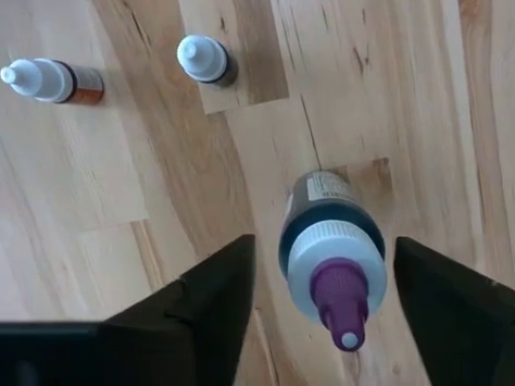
Input: Still short of the small bottle at column 51, row 81 after the jaws advance 3cm straight ahead? Answer yes or no.
Output: Yes
Input: Left/right offset of the small bottle at column 51, row 81 with respect to the end effector, in centimeters?
Output: Maybe 11.3cm to the left.
Input: Does the robot need to move its hand up or down, as its camera sees things, to point at the small bottle at column 51, row 81?
Output: Should be up.
